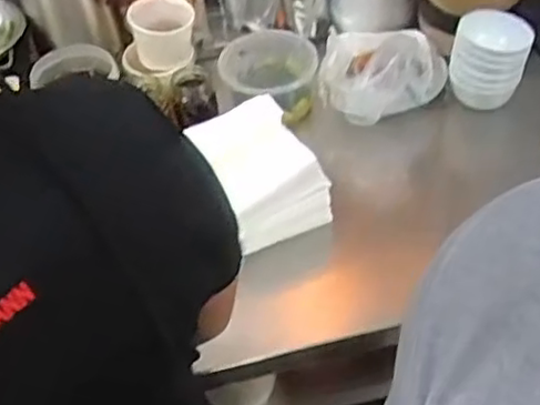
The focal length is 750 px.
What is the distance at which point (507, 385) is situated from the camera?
27.4cm

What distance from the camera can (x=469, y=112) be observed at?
1.123 meters

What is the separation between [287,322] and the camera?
3.463 feet

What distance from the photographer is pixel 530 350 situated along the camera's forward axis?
10.54 inches

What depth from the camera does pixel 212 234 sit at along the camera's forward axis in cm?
56.1

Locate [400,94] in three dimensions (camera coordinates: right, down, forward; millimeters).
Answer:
(184, -152, 1044)

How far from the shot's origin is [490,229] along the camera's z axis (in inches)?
11.88

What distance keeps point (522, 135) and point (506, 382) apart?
946 millimetres

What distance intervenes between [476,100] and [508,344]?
86.5cm

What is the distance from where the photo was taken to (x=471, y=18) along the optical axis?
1.029 metres

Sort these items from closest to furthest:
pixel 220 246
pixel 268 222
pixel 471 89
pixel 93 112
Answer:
1. pixel 93 112
2. pixel 220 246
3. pixel 268 222
4. pixel 471 89

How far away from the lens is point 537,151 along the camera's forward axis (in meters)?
1.176

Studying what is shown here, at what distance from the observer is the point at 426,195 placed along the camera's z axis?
1.167 metres

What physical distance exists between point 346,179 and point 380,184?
58 millimetres

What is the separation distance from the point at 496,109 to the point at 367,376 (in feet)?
1.455

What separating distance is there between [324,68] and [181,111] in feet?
0.738

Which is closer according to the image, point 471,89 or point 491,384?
point 491,384

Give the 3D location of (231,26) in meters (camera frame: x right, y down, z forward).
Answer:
(-0.067, -0.308, 1.306)

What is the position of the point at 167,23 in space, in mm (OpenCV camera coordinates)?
(-157, -275, 1158)

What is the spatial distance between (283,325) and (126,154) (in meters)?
0.614

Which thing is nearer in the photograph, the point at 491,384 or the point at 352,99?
the point at 491,384

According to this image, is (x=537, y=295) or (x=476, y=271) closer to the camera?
(x=537, y=295)

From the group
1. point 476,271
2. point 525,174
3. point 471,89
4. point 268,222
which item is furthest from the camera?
point 525,174
